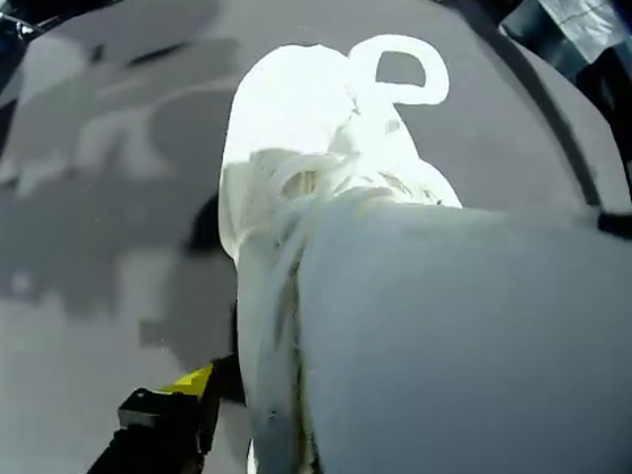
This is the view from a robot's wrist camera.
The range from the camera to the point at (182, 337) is 0.141 metres.
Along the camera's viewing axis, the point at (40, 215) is 0.131 metres out.
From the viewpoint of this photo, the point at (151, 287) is 0.142 metres away.
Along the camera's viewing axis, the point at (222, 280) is 0.150 metres out.
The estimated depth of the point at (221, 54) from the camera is 0.173 metres.
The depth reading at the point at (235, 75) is 0.172 metres.
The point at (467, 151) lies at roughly 0.196 metres from the camera.
